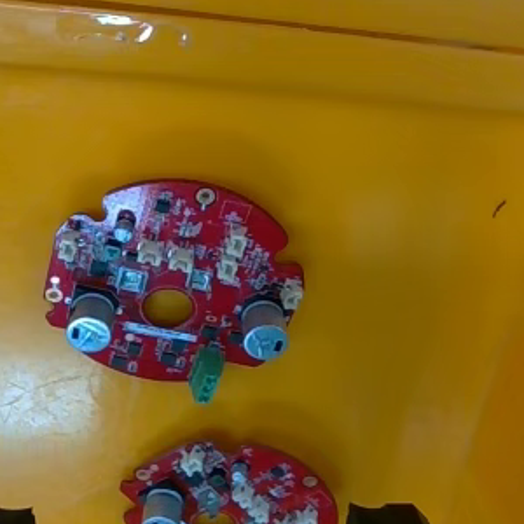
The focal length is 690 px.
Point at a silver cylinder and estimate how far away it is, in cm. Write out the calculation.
Pixel: (91, 320)
Endpoints: (85, 353), (95, 295)
Apparent size = √((95 − 85)² + (353 − 295)²) = 59 px
Physical size ≈ 2.1 cm
Distance = focal length × physical size / apparent size = 690 × 2.1 / 59 = 24.6 cm
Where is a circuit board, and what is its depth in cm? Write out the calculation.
Pixel: (222, 254)
Endpoints: (46, 280), (303, 280)
Apparent size = 303 − 46 = 257 px
Physical size ≈ 9.3 cm
Distance = focal length × physical size / apparent size = 690 × 9.3 / 257 = 25.0 cm
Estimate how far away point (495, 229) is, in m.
0.26
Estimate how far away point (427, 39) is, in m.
0.17
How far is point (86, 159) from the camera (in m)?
0.24
